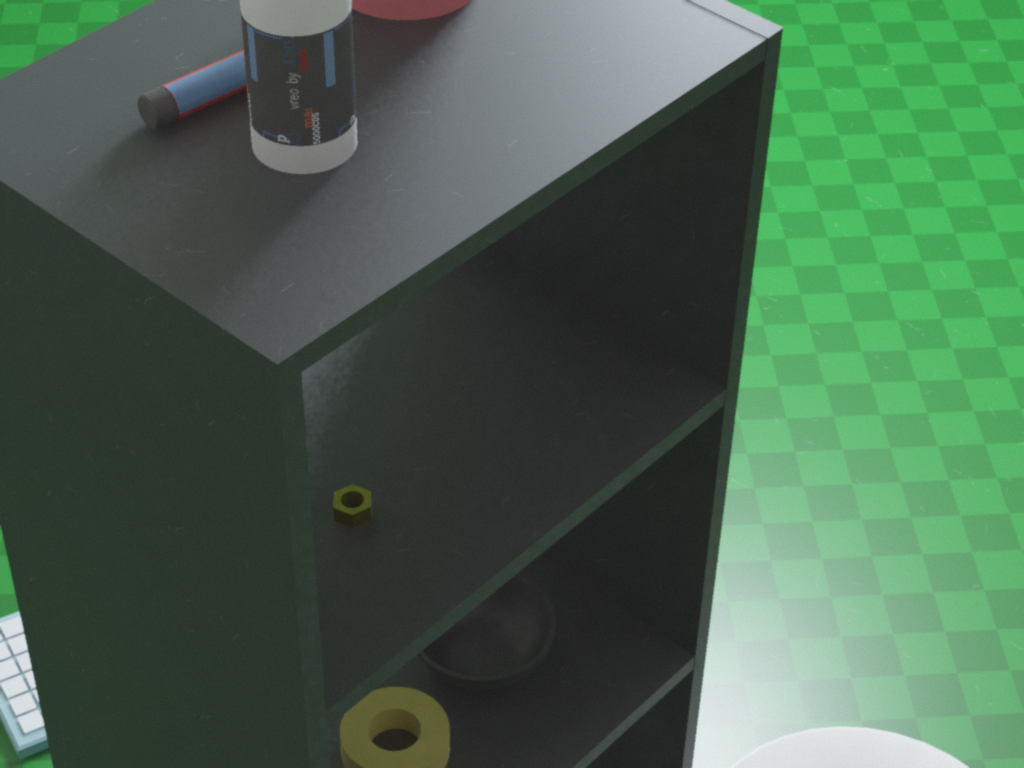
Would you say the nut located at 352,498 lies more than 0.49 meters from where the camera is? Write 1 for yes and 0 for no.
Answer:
1
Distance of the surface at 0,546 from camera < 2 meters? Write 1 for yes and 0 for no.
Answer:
1
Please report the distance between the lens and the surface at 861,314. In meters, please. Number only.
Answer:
1.93
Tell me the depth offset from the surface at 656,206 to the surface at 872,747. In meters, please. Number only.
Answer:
0.42
